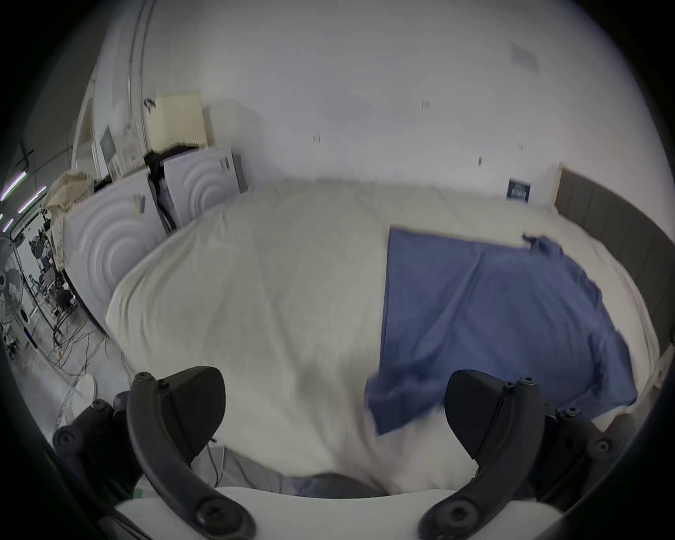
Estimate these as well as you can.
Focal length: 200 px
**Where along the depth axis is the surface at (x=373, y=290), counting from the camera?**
Estimated at 334 mm.

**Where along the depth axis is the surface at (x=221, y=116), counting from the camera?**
Estimated at 1037 mm.

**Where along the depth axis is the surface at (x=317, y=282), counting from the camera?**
Estimated at 361 mm.

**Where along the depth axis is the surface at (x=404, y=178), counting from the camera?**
Estimated at 1047 mm.

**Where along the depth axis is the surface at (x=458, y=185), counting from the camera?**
Estimated at 964 mm.

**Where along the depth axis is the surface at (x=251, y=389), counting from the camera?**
Estimated at 209 mm.

